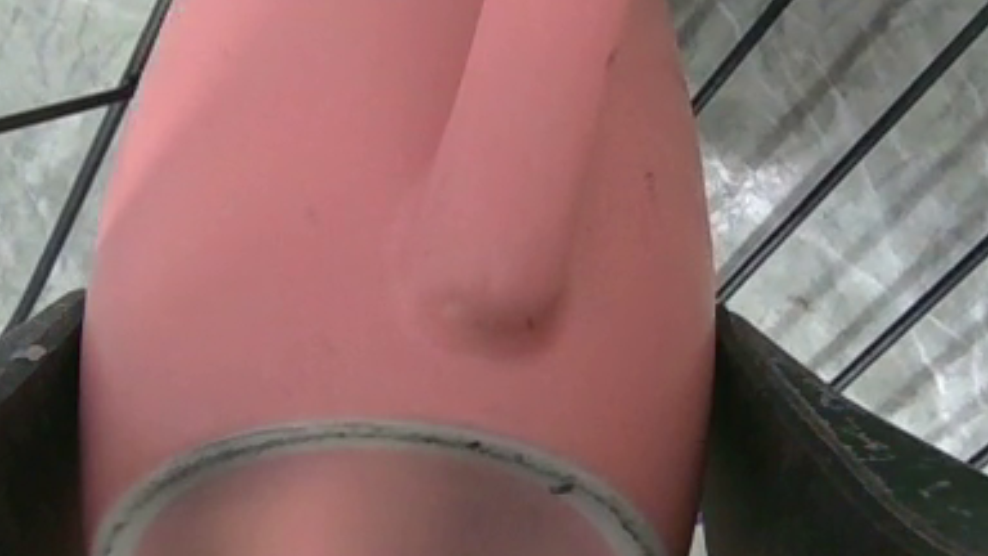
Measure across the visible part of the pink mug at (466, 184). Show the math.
Real span ~ 6.1 cm
Endpoints: (111, 184), (701, 184)
Apparent span = 701 - 111 = 590 px
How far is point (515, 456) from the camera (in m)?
0.094
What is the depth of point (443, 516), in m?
0.100
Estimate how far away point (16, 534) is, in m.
0.103
